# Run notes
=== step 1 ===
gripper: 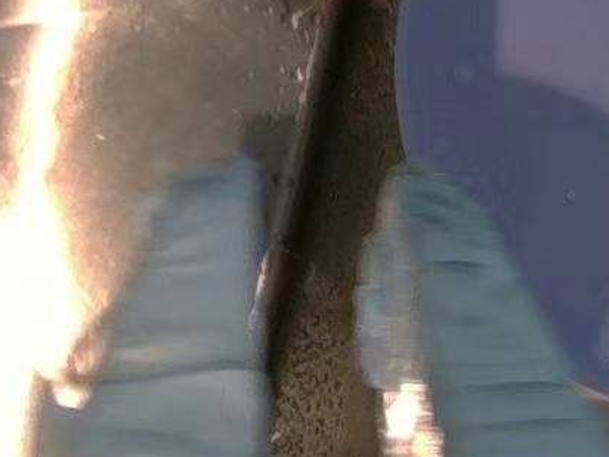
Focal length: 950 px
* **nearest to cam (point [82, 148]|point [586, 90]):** point [586, 90]
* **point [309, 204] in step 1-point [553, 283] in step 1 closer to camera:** point [553, 283] in step 1
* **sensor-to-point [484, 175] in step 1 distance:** 294 mm
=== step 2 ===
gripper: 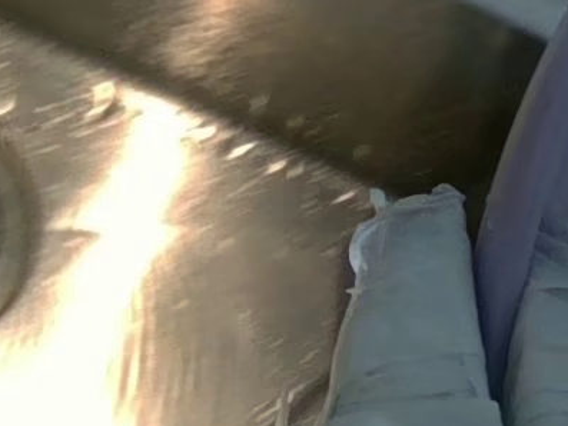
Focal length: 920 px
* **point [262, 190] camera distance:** 447 mm
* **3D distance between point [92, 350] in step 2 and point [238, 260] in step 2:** 77 mm
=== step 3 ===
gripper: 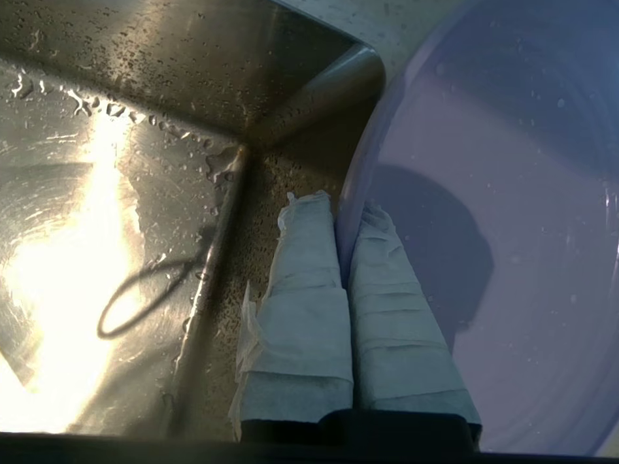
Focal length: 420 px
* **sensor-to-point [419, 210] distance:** 168 mm
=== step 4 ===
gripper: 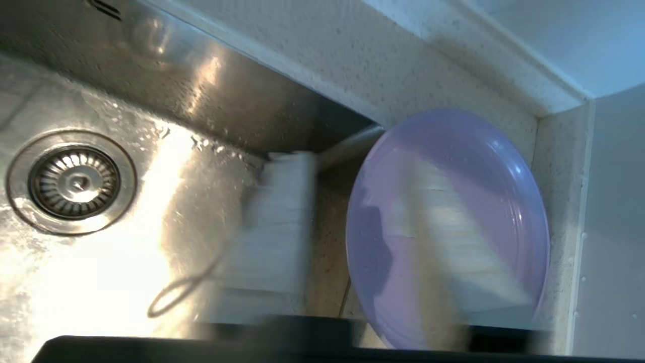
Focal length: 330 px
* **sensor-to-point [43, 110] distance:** 344 mm
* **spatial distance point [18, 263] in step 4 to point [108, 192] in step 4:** 102 mm
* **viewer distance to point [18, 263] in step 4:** 314 mm
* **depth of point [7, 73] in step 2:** 446 mm
